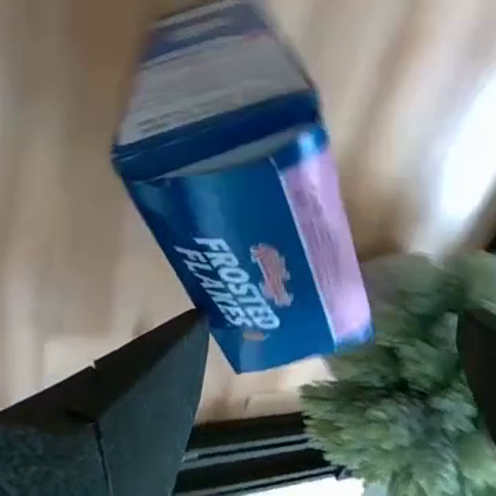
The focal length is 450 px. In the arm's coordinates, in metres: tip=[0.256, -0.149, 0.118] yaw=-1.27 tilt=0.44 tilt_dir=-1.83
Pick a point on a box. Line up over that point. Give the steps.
Box: at (226, 170)
Where the gripper would land: (338, 324)
Error right in the image ≈ -0.023 m
Error up in the image ≈ 0.043 m
Image right, in the arm's axes = (cos(yaw), sin(yaw)) = (cos(-1.27), sin(-1.27)) = (0.296, -0.955)
Image up, in the arm's axes = (-sin(yaw), cos(yaw)) = (0.955, 0.296)
Move = error right × image right + error up × image up = -0.023 × (0.296, -0.955) + 0.043 × (0.955, 0.296) = (0.034, 0.035) m
New position = tip + move = (0.256, -0.149) + (0.034, 0.035) = (0.290, -0.114) m
Distance to move = √(0.034² + 0.035²) = 0.049 m
Lined up already (within 0.02 m)? 0.049 ≥ 0.02, so no
